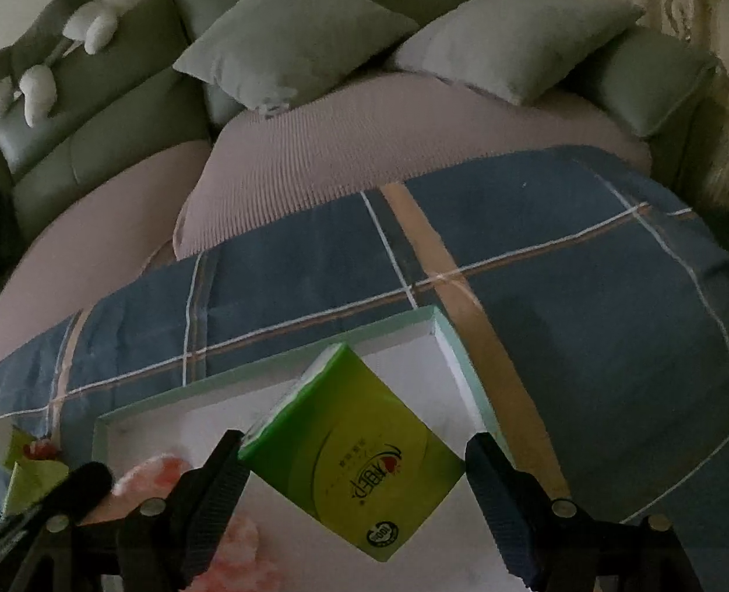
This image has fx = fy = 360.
Comparing how far the green tissue pack at 353,452 and the pink cloth at 231,581 are from the camera, the nearer is the green tissue pack.
The distance between the lens and the blue plaid blanket at 553,255 is 0.267 m.
The spot at 240,220 appears at a camera distance of 0.434 m.
Looking through the camera, the spot at 66,283 is about 0.467 m away.
